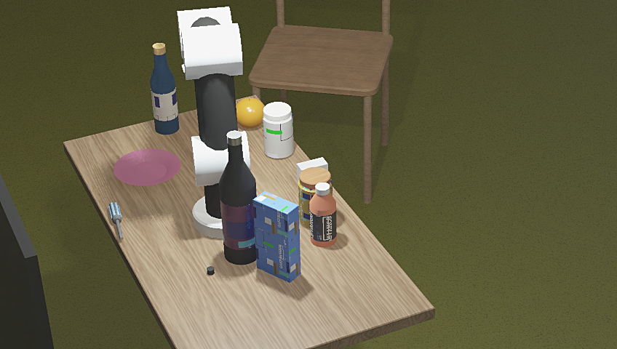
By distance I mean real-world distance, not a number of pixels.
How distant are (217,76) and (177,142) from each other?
515 mm

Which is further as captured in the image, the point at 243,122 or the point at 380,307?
the point at 243,122

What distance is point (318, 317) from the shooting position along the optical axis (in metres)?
2.500

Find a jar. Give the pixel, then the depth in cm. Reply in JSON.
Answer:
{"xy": [278, 130], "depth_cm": 292.9}

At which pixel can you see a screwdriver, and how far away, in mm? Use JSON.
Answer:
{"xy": [116, 217], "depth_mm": 2764}

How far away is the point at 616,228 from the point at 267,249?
6.508 ft

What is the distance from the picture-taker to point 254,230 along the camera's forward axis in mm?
2614

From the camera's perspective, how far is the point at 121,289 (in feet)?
13.166

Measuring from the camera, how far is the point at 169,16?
5.608 metres

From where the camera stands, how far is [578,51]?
17.234 feet

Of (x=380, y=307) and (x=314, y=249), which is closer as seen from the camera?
(x=380, y=307)

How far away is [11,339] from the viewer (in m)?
2.669

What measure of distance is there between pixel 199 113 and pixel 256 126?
0.467 m

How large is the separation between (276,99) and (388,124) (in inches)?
21.84

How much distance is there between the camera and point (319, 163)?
2859mm

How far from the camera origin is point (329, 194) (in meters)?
2.641

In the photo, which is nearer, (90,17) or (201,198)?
(201,198)

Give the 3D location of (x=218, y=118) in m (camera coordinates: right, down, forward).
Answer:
(-0.187, -0.117, 2.606)

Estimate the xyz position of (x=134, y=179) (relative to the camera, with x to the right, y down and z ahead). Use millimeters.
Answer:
(-403, 11, 2916)
